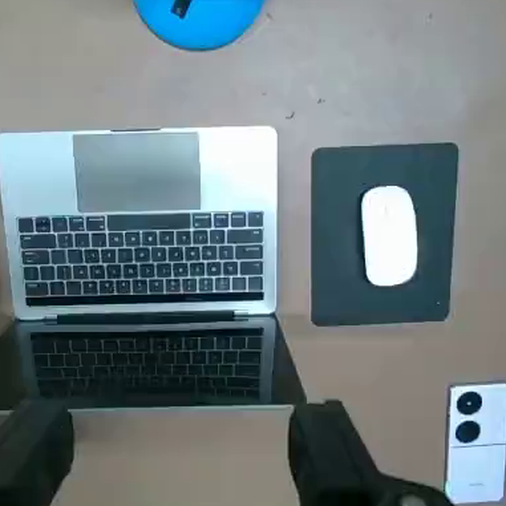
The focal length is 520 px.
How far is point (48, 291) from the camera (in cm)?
59.5
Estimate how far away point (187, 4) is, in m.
0.510
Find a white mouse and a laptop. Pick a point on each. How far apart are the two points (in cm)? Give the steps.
White mouse: pixel (389, 227), depth ≈ 55.8 cm
Laptop: pixel (141, 230), depth ≈ 57.9 cm
Difference in the image plane ≈ 27.2 cm
Depth difference = 57.9 − 55.8 = 2.1 cm
Distance = √(difference in the image plane² + depth difference²) = √(27.2² + 2.1²) = 27.3 cm
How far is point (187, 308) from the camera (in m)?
0.600
